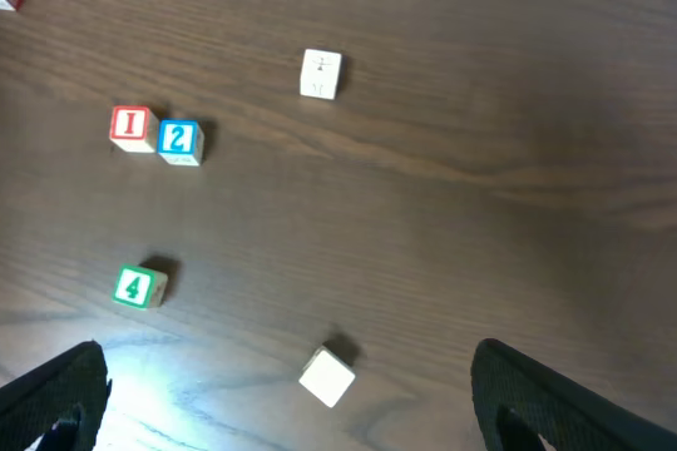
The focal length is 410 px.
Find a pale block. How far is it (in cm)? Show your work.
Location: (321, 62)
Endpoints: (316, 96), (324, 52)
Span in the image = √((324 − 316)² + (96 − 52)²) = 45 px
True span ≈ 3.6 cm
Distance from the camera = focal length × true span / span in the image = 410 × 3.6 / 45 = 32.8 cm
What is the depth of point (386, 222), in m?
0.35
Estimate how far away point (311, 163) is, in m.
0.36
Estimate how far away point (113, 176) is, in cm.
36.2
